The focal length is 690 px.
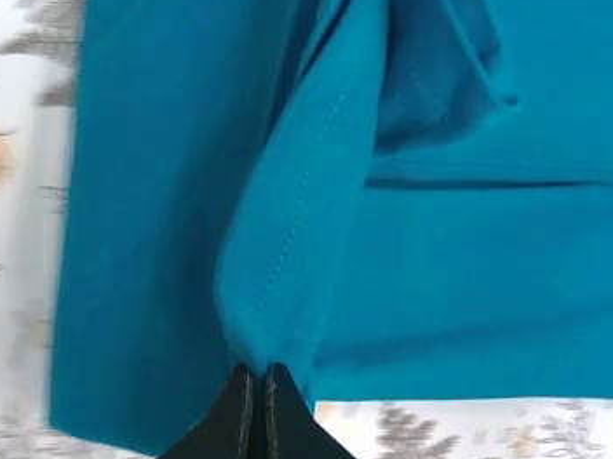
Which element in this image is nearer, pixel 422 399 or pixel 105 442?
pixel 105 442

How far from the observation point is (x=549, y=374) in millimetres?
262

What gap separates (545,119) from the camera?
0.844 ft

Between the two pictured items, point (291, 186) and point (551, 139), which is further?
point (551, 139)

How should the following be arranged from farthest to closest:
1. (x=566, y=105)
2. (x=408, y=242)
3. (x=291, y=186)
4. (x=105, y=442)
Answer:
(x=566, y=105) > (x=408, y=242) > (x=105, y=442) > (x=291, y=186)

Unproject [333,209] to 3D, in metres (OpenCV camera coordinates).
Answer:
(0.006, -0.005, 0.165)

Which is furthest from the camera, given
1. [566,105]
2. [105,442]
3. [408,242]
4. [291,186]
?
[566,105]

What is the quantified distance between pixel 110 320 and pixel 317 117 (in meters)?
0.094

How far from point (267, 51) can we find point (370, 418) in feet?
0.428

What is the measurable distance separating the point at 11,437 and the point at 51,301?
0.044 meters

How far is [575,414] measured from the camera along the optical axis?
0.272 m

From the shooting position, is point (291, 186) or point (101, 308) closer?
point (291, 186)

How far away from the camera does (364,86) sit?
0.174 metres

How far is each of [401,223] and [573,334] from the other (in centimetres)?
8.5

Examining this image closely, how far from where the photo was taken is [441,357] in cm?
24.5

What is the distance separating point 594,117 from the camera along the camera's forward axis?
26.5 centimetres

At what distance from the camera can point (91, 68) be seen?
0.698ft

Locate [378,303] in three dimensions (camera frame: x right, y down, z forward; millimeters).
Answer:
(25, 26, 237)

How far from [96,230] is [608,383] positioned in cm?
20.3

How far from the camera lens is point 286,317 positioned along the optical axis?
15.0 cm

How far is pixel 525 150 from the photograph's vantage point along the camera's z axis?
0.254m

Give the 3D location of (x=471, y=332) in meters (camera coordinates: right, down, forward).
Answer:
(0.060, 0.038, 0.250)

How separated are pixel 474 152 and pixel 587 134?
4.9cm
